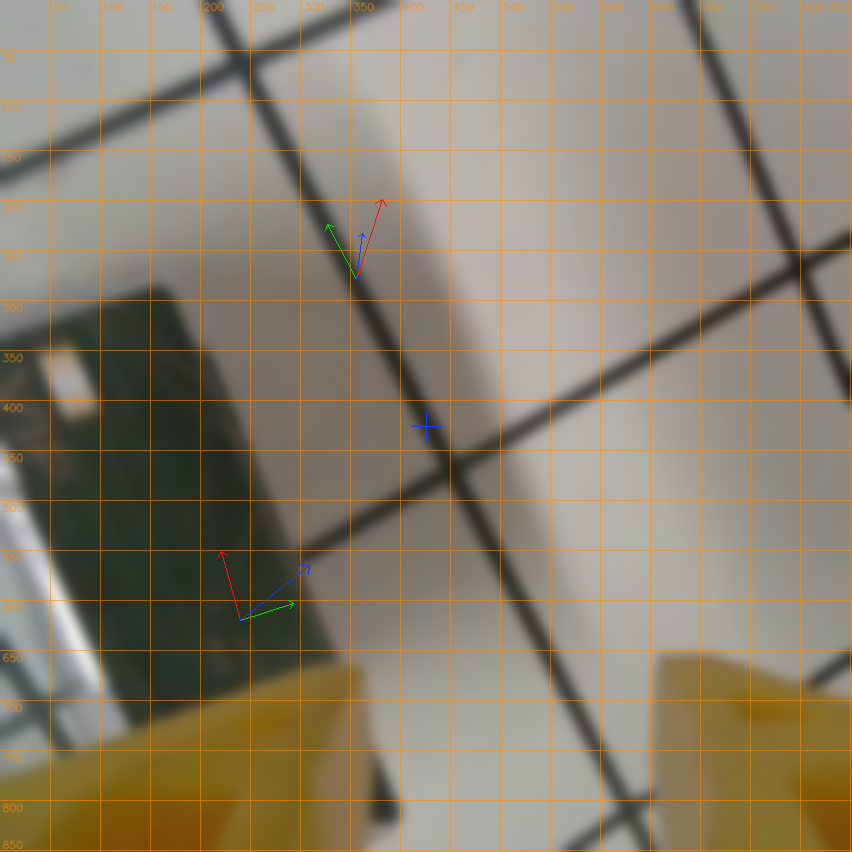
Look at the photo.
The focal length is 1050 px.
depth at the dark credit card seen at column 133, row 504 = 0.165 m
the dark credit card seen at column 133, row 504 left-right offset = left: 0.059 m
